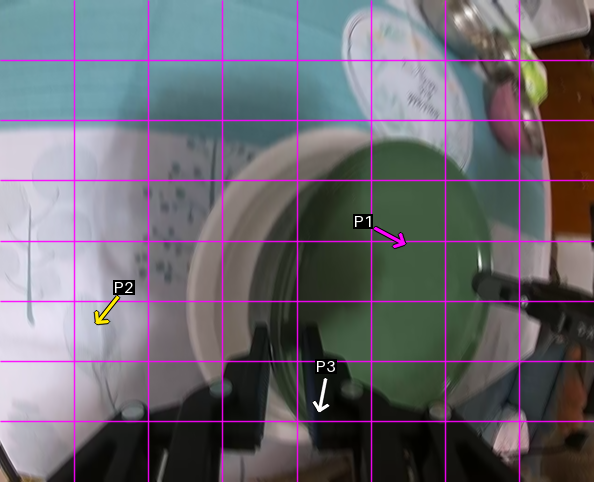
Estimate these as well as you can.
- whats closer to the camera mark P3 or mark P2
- Mark P3
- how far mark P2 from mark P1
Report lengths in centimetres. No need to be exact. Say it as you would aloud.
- Eighteen centimetres
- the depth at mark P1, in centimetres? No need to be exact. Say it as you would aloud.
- Sixteen centimetres
